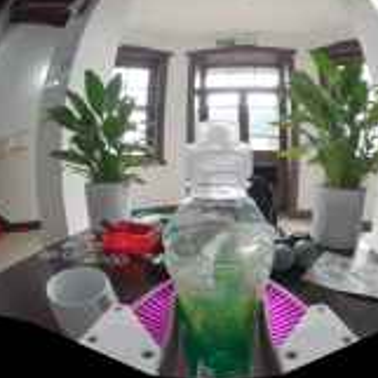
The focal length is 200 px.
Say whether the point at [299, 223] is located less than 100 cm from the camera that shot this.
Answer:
No.
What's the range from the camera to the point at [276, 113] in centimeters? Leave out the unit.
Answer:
313.3
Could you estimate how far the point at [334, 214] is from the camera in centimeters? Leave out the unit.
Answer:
40.1
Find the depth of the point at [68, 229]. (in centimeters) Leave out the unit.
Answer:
119.1
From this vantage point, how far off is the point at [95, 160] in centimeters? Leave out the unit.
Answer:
59.7
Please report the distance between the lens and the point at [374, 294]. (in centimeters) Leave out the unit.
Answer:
19.7
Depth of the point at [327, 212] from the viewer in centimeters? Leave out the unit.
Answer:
41.5
